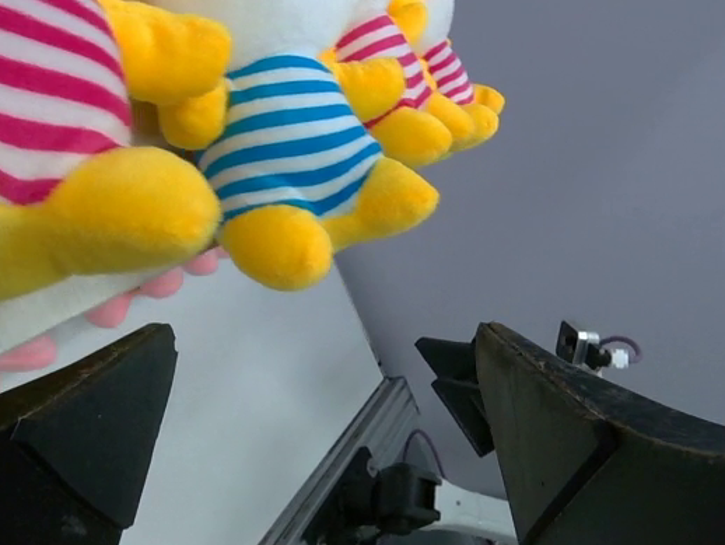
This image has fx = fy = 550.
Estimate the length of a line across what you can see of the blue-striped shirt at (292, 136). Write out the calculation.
Actual span ≈ 6.6 cm
Endpoints: (217, 140), (368, 133)
Span in pixels = √((368 − 217)² + (140 − 133)²) = 151 px
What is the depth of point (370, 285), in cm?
101.8
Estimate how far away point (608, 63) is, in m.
0.729
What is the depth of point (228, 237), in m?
0.209
